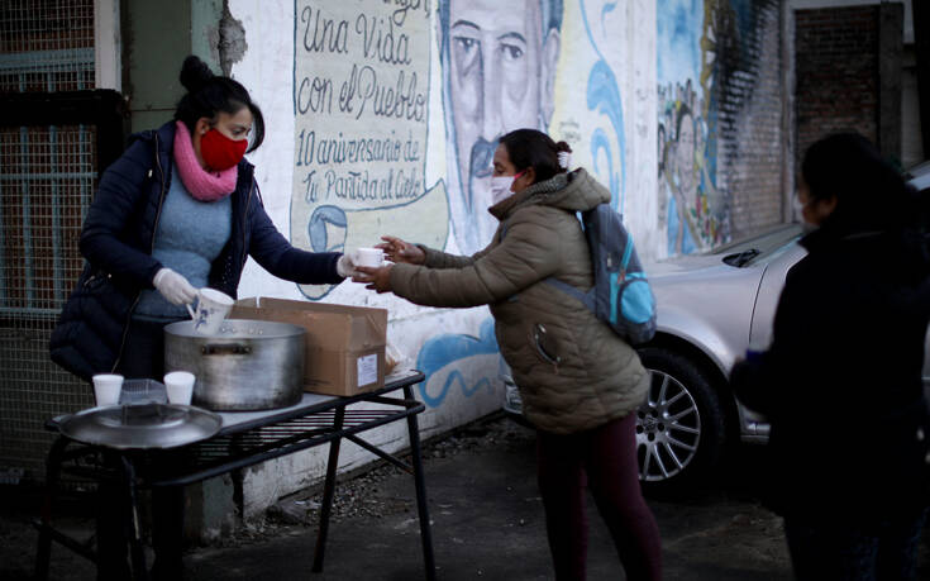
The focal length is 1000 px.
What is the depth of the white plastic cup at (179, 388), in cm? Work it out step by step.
Opposite edges: (179, 371), (179, 405)
True size ≈ 9.9 cm
Size in the image = 405 - 371 = 34 px
Depth = focal length * true size / size in the image = 1000 * 9.9 / 34 = 291.2 cm
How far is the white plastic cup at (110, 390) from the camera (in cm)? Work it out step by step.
Opposite edges: (108, 374), (108, 407)
True size ≈ 9.5 cm
Size in the image = 407 - 374 = 33 px
Depth = focal length * true size / size in the image = 1000 * 9.5 / 33 = 287.9 cm
